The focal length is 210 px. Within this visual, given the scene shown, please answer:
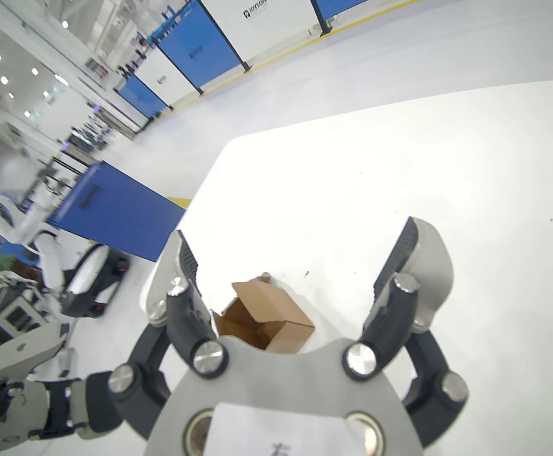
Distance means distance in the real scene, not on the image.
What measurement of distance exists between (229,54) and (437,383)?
4440 mm

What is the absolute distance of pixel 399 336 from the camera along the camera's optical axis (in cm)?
6.5

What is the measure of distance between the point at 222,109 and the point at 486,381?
3.588 meters

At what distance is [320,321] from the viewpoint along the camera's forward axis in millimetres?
293

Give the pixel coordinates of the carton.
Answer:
(263, 320)

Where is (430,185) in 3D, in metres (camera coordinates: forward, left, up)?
(0.315, -0.221, 0.048)

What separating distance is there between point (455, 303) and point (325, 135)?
1.329ft

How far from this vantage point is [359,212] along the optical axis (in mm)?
350

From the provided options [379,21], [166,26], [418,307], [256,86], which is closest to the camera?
[418,307]

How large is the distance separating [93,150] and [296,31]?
17.163ft

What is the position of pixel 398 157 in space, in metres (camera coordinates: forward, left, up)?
(0.367, -0.202, 0.105)

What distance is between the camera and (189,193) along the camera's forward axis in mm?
2274

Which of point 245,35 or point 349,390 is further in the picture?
point 245,35

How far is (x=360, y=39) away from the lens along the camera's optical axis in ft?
6.846

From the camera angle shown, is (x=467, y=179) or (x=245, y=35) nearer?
(x=467, y=179)

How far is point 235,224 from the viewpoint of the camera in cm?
49.4

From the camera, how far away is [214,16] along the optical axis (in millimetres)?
2876

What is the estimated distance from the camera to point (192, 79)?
13.156 ft
